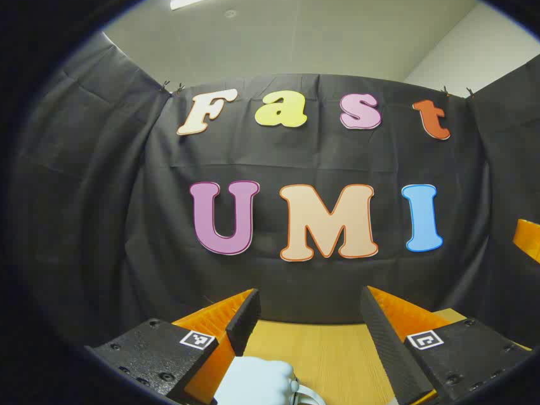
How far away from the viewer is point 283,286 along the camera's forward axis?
2.173ft

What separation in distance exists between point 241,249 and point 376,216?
0.490 m

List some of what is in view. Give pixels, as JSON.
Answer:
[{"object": "pale blue suitcase", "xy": [255, 392]}]

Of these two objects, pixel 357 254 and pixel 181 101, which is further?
pixel 181 101

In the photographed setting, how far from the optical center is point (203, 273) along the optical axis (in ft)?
2.430

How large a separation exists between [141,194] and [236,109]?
0.625 metres

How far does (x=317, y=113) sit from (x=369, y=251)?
0.639 m

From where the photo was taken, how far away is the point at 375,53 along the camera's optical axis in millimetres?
1312

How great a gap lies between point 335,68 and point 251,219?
82.74 inches

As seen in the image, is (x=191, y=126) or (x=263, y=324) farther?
(x=191, y=126)

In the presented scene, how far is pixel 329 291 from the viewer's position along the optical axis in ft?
2.043

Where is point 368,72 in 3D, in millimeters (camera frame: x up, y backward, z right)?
(1659, -1612, 993)

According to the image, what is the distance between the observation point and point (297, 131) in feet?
2.425

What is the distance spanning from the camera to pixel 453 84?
835 mm

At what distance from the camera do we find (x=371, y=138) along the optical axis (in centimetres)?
67.5

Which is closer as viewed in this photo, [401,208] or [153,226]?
[401,208]

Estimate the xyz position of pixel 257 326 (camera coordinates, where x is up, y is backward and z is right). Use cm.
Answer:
(-51.5, -62.2, -7.4)

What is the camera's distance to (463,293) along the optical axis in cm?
44.3
